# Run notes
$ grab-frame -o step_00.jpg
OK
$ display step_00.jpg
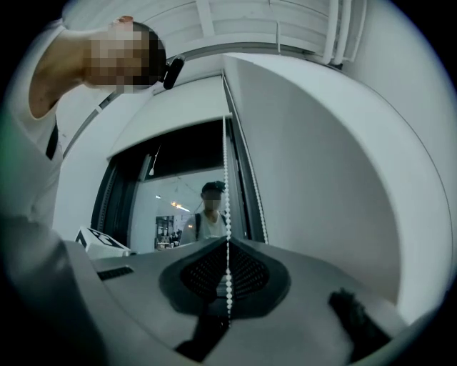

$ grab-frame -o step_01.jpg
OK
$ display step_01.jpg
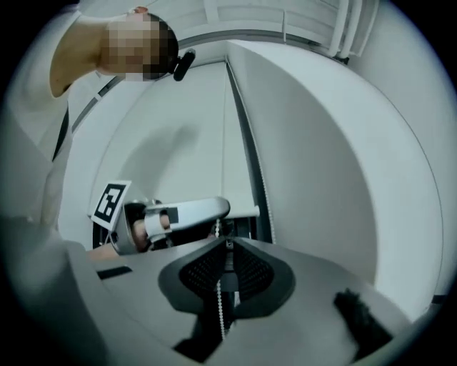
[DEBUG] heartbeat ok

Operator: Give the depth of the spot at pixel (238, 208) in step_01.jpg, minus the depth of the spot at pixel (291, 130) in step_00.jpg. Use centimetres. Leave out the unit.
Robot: 13.9
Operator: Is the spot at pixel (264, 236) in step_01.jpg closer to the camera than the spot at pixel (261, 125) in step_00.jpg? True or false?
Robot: false
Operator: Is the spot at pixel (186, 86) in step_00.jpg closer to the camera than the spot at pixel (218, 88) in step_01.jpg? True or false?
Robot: false
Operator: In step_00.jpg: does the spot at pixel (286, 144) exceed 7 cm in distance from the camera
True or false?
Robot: true
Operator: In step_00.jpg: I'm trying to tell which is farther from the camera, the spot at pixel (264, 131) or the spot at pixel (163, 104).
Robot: spot at pixel (163, 104)
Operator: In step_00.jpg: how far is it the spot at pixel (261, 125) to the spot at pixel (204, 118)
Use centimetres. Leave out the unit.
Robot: 33.5
